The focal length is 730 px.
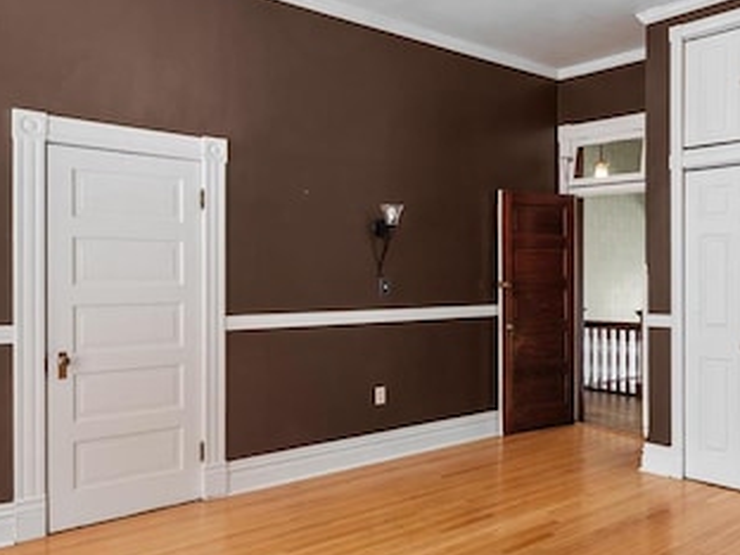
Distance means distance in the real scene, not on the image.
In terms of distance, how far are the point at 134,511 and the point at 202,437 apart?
54 centimetres

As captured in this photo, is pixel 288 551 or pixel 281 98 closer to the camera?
pixel 288 551

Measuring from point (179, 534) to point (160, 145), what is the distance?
2.20 m

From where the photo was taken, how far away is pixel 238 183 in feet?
15.9

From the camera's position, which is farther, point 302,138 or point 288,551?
point 302,138

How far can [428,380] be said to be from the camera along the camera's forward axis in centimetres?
572

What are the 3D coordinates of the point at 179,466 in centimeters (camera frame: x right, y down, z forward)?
(-110, 113, 461)

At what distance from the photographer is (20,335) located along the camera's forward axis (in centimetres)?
410

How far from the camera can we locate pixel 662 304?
4.84 m

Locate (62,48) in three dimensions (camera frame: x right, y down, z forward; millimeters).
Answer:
(-1592, -1218, 4269)

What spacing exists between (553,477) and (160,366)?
258cm

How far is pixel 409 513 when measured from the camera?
4.19 m

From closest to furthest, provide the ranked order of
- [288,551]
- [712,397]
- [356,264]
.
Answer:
1. [288,551]
2. [712,397]
3. [356,264]

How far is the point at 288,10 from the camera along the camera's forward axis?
16.6 ft

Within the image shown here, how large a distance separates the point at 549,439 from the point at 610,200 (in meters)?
5.11

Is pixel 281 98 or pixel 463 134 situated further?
pixel 463 134

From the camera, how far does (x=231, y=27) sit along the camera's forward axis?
4.84 metres

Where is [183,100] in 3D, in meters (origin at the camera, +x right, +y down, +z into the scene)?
(-1.07, -1.06, 4.66)

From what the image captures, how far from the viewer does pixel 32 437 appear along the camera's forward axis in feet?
13.5

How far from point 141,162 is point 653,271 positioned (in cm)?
337

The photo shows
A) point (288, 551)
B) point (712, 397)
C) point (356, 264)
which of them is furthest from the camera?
point (356, 264)

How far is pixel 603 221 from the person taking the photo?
9.94m

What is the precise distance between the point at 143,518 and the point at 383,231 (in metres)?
2.43
